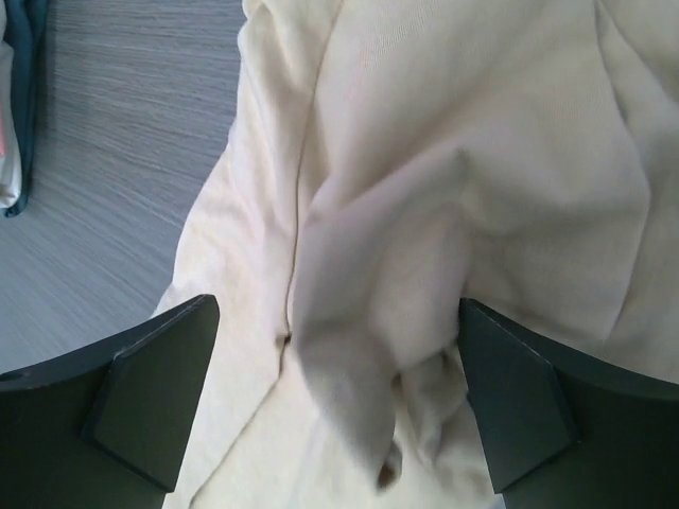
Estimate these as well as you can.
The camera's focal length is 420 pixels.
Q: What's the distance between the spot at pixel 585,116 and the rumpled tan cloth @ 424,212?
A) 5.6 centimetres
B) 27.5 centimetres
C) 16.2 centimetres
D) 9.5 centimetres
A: A
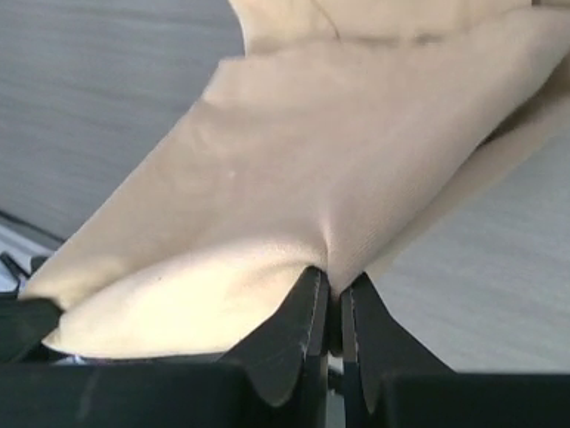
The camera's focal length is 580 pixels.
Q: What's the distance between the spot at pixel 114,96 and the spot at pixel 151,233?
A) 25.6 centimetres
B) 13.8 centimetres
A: A
